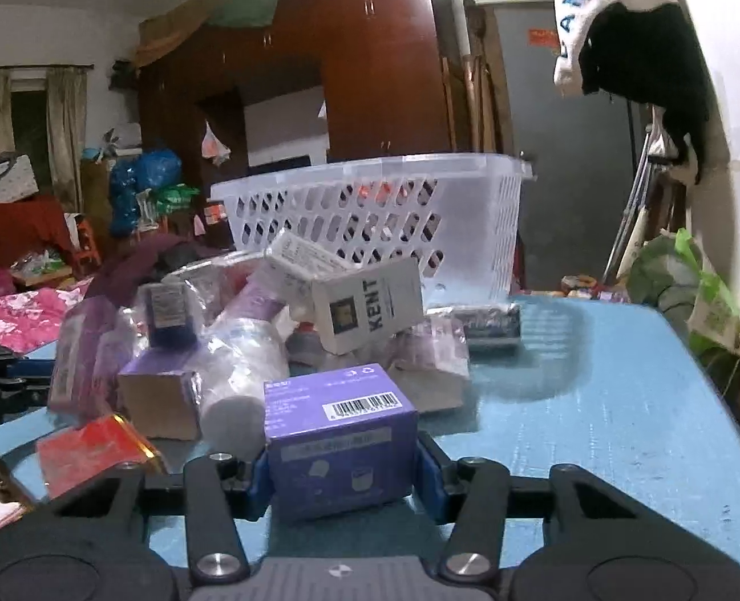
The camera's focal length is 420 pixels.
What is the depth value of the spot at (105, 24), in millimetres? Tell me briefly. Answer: Estimated at 2987 mm.
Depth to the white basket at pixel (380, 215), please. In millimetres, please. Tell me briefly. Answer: That's 312 mm.
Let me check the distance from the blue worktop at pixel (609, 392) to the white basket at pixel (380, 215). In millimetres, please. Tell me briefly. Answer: My estimate is 198 mm.
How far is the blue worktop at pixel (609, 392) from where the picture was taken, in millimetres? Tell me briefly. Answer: Roughly 215 mm from the viewpoint.
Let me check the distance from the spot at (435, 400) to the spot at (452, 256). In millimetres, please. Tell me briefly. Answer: That's roughly 133 mm.
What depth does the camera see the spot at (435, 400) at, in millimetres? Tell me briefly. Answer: I'd say 200 mm.
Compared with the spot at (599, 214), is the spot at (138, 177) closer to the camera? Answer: No
